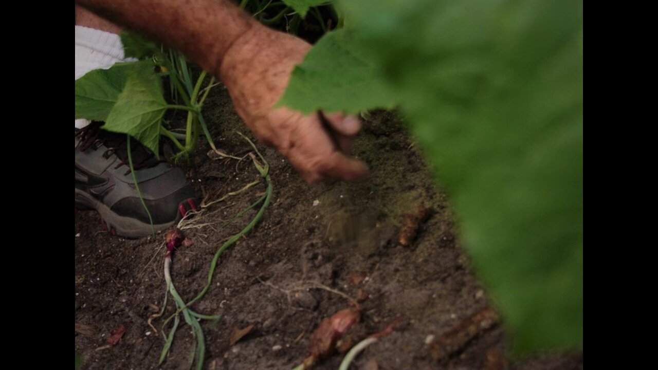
the gray sneaker seen at (119, 184) range from camera (meters): 0.90
which farther the spot at pixel (482, 148) or the spot at pixel (148, 262): spot at pixel (148, 262)
the spot at pixel (335, 277) camera range (meters): 0.71
the spot at pixel (203, 5) camera depth (meters): 0.72
est. distance the gray sneaker seen at (119, 184) to the spot at pixel (148, 262) (meters): 0.11
